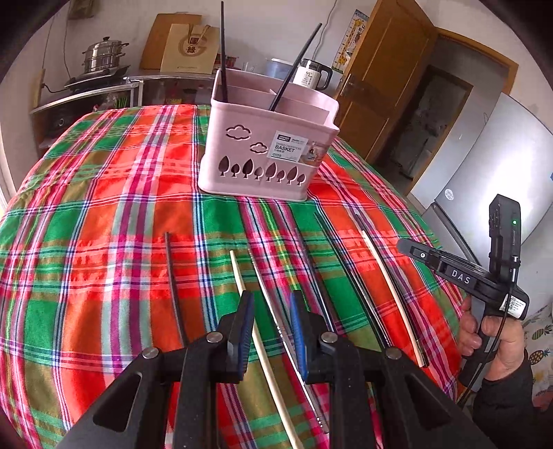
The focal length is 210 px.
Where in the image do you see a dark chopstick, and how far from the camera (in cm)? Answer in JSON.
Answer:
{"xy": [172, 279], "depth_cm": 15.8}

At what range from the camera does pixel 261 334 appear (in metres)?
0.153

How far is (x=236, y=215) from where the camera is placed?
22.7 cm

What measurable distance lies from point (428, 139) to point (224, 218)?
4.288m

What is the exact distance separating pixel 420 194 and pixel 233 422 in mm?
3131

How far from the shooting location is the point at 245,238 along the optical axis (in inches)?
8.32

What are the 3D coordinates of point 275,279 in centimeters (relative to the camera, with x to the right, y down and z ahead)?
(0.1, 3.4, 19.1)

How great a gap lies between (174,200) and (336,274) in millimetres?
192

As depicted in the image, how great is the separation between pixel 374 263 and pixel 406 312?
0.075m

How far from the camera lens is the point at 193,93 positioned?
106.9cm

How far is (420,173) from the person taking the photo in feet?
7.521

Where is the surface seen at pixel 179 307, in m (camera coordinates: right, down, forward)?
(-0.072, 0.050, 0.146)

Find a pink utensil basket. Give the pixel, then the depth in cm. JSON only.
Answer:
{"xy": [266, 152], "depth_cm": 22.0}

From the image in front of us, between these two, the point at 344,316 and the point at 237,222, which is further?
the point at 237,222

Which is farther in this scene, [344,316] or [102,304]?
[344,316]

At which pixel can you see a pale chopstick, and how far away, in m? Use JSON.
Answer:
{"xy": [257, 342], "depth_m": 0.146}

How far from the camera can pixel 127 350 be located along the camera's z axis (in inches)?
4.28

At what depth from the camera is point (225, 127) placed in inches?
7.36

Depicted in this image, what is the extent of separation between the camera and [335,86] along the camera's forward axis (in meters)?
1.143

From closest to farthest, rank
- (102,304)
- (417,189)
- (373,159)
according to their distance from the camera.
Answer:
(102,304)
(373,159)
(417,189)
